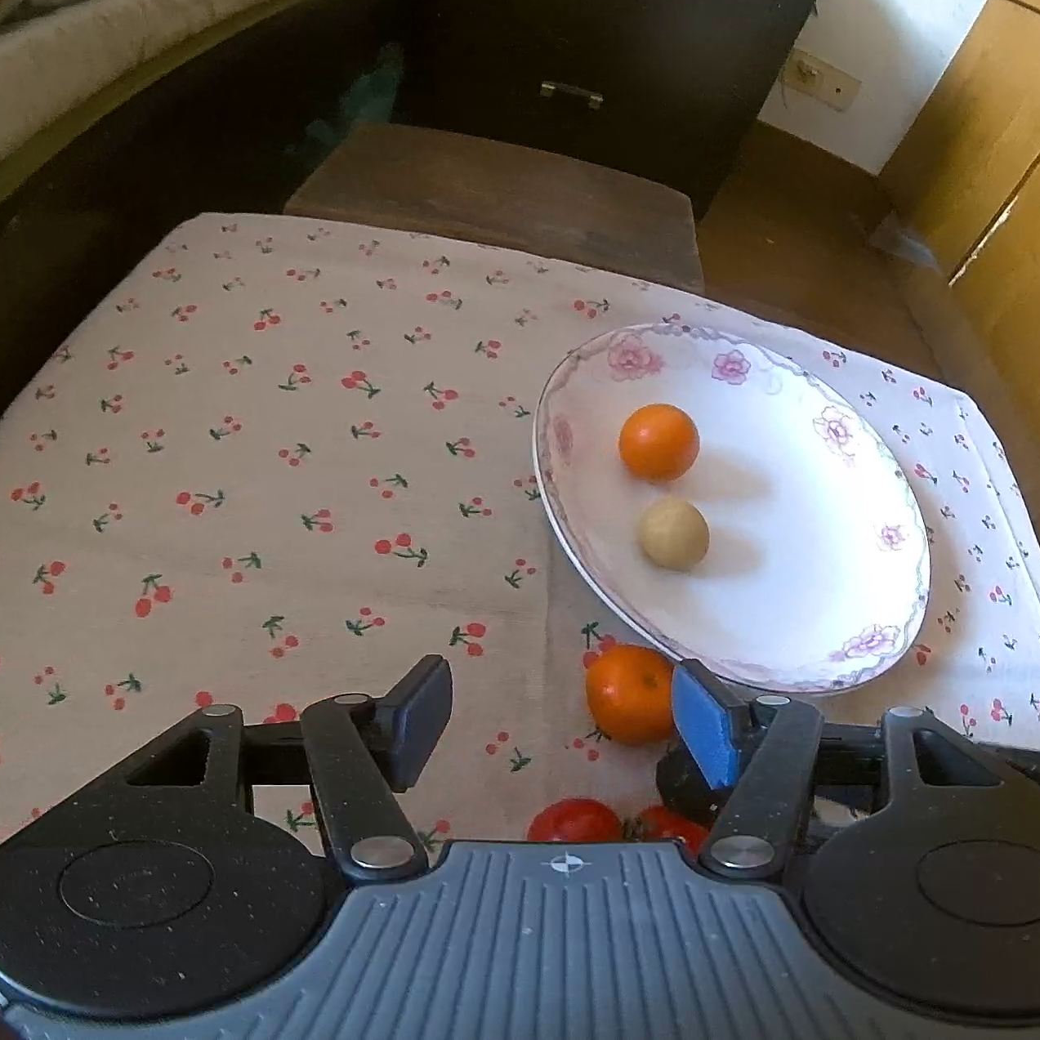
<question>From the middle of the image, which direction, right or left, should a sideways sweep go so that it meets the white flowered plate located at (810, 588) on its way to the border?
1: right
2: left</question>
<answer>1: right</answer>
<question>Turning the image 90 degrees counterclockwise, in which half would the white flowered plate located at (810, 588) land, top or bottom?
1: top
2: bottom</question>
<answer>1: top</answer>
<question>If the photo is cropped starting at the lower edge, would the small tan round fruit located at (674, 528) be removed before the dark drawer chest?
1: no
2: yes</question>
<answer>2: yes</answer>
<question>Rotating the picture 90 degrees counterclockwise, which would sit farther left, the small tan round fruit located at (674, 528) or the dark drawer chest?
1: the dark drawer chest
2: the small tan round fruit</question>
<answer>1: the dark drawer chest</answer>
